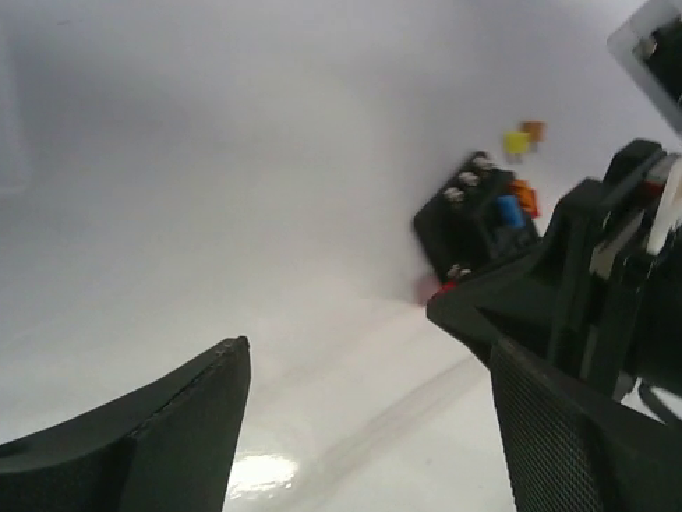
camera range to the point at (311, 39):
24.4 centimeters
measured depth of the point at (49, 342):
18.6 centimeters
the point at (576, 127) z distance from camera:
38.1 centimeters
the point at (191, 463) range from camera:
10.7 centimeters
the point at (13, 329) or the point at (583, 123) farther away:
the point at (583, 123)
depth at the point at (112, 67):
19.5 centimeters
